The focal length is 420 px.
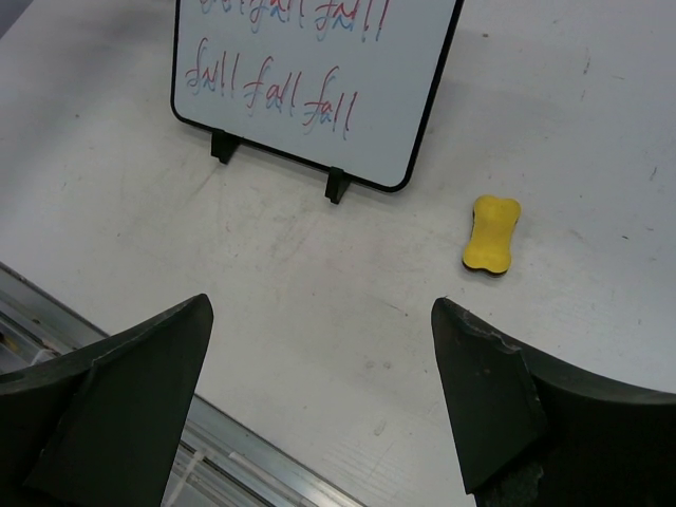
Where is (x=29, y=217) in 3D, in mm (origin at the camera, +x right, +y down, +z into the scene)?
(-387, -54, 512)

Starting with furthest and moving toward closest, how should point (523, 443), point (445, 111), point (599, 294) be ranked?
point (445, 111) > point (599, 294) > point (523, 443)

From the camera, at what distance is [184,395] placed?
126 millimetres

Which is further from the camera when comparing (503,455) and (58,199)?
(58,199)

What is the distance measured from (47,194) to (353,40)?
42.6 cm

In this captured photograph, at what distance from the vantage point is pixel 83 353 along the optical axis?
3.61 inches

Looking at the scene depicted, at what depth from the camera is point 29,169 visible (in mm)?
540

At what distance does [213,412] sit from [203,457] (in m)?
0.040

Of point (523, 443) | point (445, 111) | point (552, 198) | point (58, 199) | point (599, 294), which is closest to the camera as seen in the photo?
point (523, 443)

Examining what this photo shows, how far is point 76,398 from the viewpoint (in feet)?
0.242

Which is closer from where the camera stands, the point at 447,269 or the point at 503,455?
the point at 503,455

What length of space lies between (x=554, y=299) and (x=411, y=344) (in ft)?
0.420

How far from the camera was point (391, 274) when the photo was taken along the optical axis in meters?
0.391

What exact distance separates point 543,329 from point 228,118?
375mm

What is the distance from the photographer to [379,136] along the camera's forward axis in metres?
0.382

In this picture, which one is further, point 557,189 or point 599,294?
point 557,189

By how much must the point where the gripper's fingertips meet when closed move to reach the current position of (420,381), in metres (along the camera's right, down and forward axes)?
(0.077, 0.088, 0.204)

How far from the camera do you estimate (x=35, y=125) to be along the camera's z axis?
567 mm

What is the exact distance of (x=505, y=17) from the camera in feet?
1.517

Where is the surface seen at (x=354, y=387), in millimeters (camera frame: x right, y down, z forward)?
(14, 112, 363)

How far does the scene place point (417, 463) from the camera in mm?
333

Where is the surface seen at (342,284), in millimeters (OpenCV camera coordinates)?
(4, 24, 397)

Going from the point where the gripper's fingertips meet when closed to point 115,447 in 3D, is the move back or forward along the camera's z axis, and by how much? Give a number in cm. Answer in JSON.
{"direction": "back", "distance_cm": 6.3}

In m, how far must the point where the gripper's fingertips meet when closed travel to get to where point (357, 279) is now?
0.248

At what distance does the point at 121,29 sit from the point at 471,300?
24.38 inches

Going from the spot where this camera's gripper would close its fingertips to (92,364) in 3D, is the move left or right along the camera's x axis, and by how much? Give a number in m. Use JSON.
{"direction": "left", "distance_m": 0.044}

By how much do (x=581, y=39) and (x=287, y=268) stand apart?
39.2 centimetres
